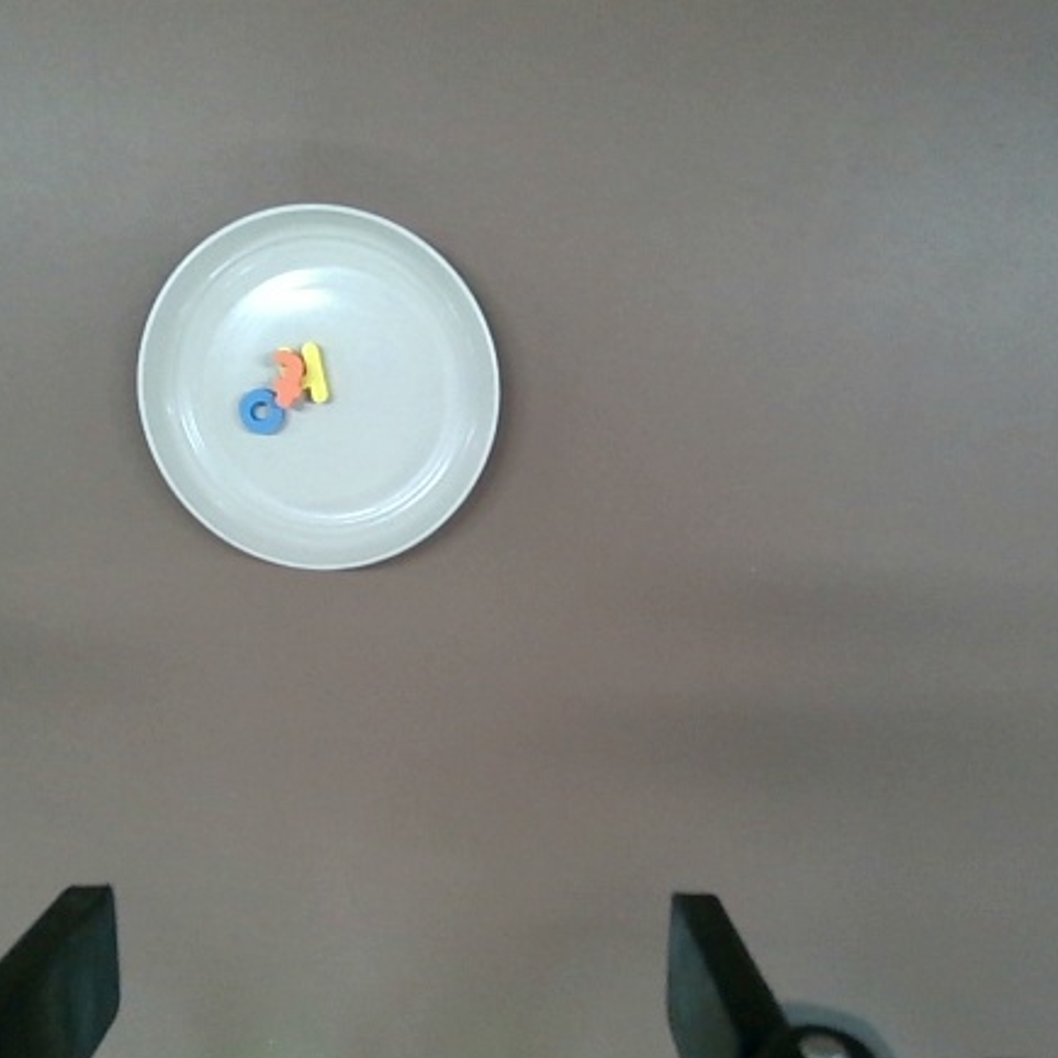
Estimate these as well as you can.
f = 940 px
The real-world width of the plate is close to eight inches.
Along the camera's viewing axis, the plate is twenty-two inches out.
